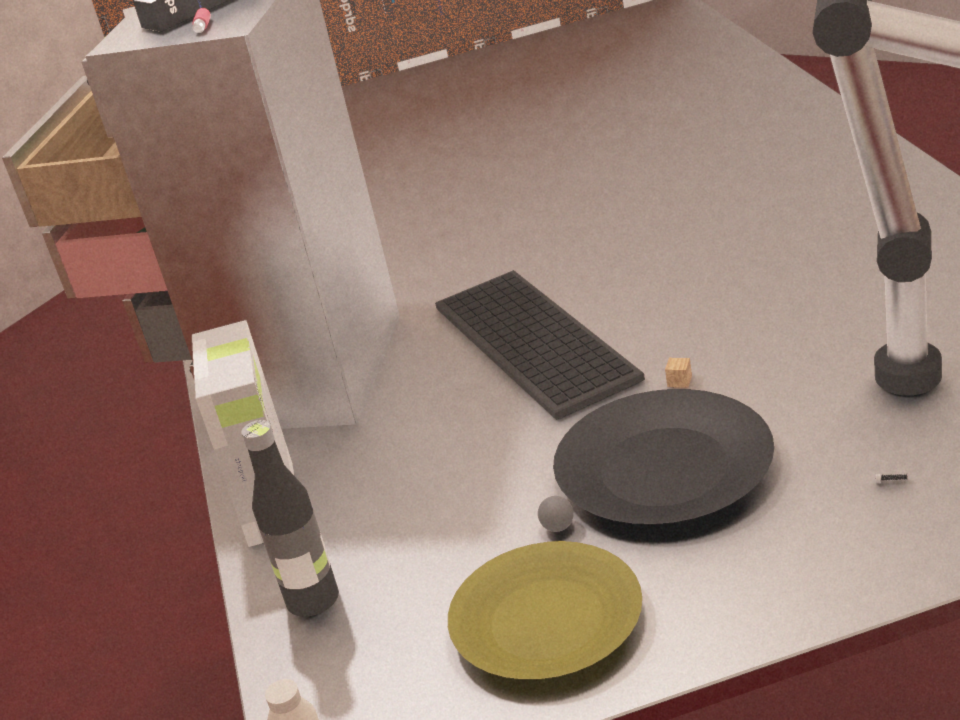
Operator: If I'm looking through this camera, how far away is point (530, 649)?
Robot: around 1.42 m
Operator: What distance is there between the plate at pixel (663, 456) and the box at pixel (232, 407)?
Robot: around 0.50 m
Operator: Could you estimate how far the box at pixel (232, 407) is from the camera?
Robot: around 1.56 m
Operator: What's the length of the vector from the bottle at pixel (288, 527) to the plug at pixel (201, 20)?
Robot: around 0.58 m
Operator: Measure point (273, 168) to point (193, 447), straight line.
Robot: around 1.62 m
